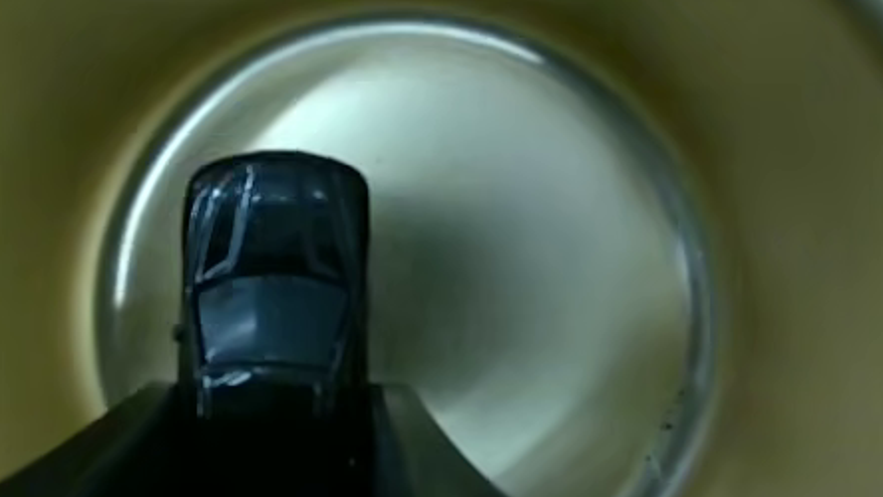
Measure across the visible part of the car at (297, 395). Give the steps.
Physical span ~ 2.5 cm
Edge pixels: (182, 397), (367, 395)
Span in the image = sqrt((367 - 182)**2 + (397 - 395)**2) = 185 px
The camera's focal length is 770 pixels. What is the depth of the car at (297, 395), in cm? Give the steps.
Depth = focal length * physical span / span in the image = 770 * 2.5 / 185 = 10.4 cm
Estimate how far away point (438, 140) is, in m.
0.15
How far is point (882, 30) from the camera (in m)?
0.08
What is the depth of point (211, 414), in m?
0.10
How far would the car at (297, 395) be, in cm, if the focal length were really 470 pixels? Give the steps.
Depth = focal length * physical span / span in the image = 470 * 2.5 / 185 = 6.4 cm
